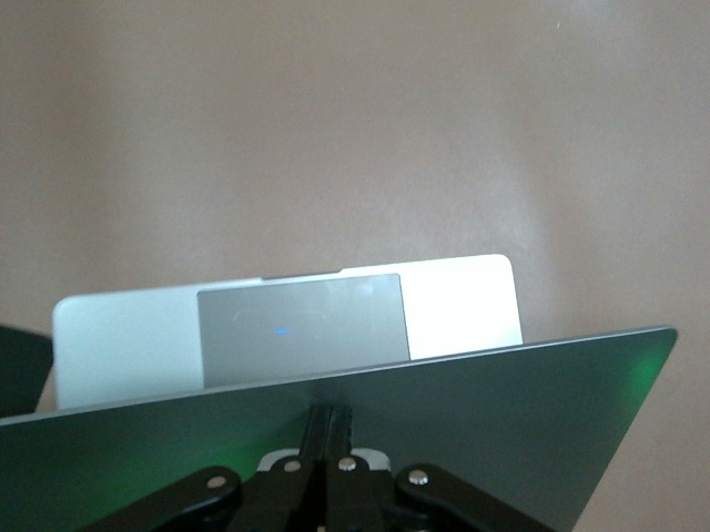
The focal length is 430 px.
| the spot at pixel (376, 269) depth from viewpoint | 30.1cm. |
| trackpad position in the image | (301, 333) |
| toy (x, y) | No toy in this image. |
